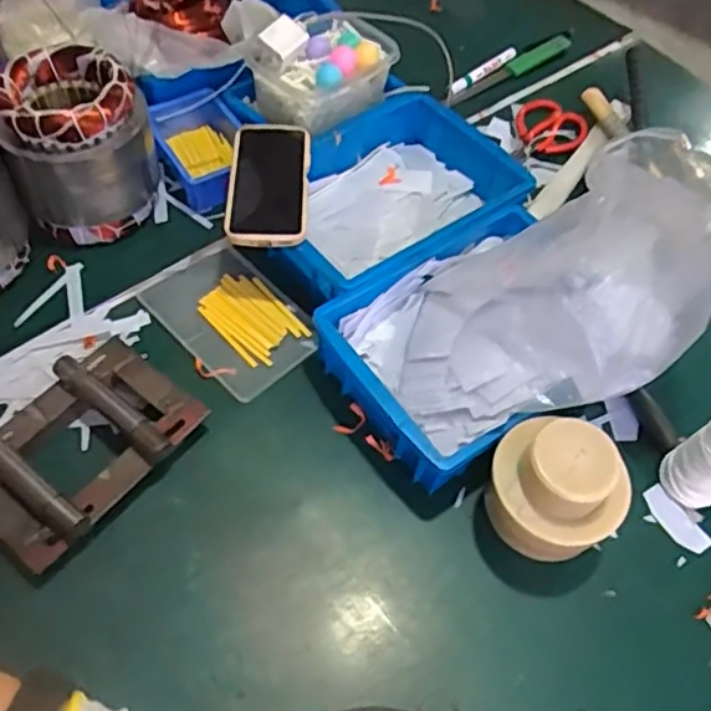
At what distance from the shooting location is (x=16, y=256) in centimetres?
76.6

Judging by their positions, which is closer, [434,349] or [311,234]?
[434,349]

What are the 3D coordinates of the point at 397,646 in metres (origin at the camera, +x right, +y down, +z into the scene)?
(0.035, 0.244, 0.601)

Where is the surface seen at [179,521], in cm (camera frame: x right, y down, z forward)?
(-16.0, 15.1, 65.1)

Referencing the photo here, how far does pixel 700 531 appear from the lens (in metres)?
0.671

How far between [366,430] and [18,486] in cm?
31.4

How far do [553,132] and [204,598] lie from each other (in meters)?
0.739

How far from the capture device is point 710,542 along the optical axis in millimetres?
665

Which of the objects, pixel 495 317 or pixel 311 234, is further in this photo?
pixel 311 234

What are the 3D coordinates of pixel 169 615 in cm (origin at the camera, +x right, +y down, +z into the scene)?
(-15.8, 22.1, 60.9)

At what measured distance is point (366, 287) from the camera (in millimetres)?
703

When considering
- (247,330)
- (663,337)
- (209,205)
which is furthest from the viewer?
(209,205)

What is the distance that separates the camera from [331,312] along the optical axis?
2.267 feet

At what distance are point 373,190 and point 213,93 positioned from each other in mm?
233

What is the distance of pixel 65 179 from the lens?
0.736 m

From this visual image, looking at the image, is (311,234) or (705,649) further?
(311,234)

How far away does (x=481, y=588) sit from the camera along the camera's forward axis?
630mm

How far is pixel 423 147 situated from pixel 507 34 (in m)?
0.346

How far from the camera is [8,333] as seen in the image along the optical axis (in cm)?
74.1

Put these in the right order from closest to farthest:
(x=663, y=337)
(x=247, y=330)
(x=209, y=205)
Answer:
(x=663, y=337) < (x=247, y=330) < (x=209, y=205)

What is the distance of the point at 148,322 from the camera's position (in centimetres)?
76.9

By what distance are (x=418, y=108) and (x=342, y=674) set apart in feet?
2.094

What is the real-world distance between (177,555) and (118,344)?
0.218 meters
